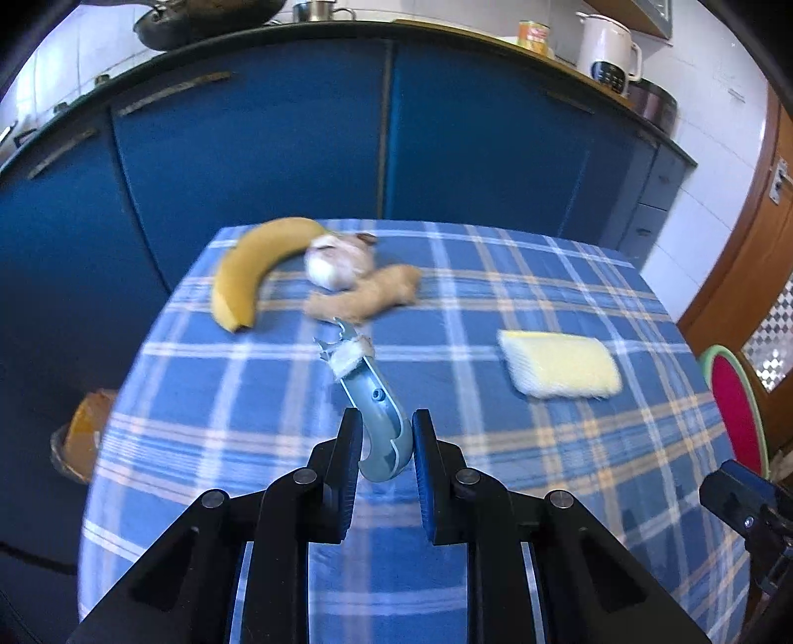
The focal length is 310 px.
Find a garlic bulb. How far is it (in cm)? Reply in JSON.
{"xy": [337, 260], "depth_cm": 22.4}
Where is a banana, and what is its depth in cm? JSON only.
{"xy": [271, 242], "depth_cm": 24.5}
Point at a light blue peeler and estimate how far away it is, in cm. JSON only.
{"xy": [351, 356], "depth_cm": 13.2}
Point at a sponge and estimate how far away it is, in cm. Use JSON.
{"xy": [546, 365], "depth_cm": 17.8}
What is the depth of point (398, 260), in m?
0.27
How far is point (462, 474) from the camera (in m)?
0.08
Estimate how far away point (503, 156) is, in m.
0.45
